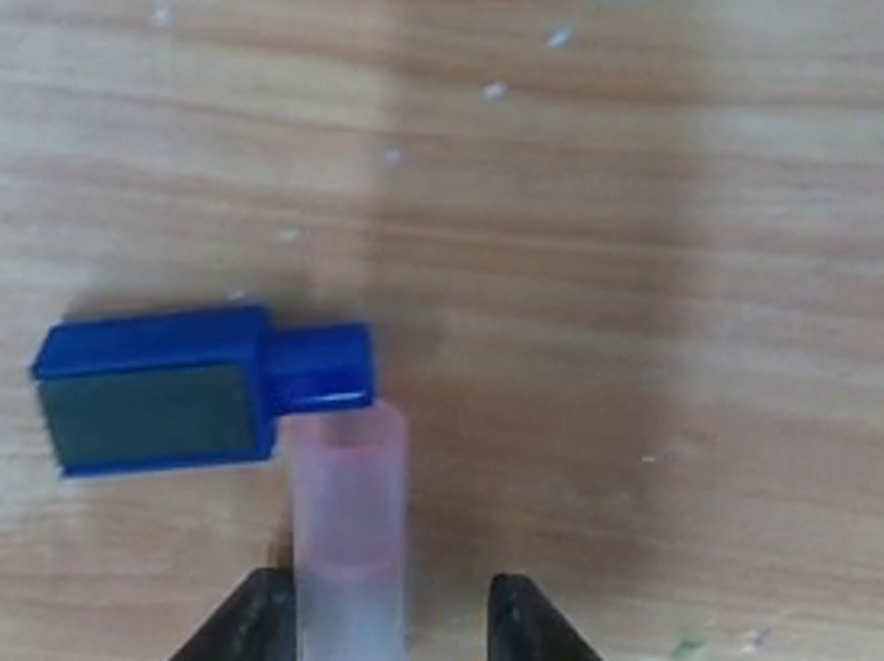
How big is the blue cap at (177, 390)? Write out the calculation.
True size ≈ 3.3 cm
Edge pixels: (43, 404), (373, 370)
Size in the image = sqrt((373 - 43)^2 + (404 - 370)^2) = 332 px
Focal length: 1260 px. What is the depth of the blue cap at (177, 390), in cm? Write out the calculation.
Distance = focal length * true size / size in the image = 1260 * 3.3 / 332 = 12.5 cm
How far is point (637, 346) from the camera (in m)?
0.134
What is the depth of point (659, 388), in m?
0.137
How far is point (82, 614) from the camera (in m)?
0.155
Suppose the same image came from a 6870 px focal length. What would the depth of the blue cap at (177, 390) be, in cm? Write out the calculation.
Distance = focal length * true size / size in the image = 6870 * 3.3 / 332 = 68.3 cm
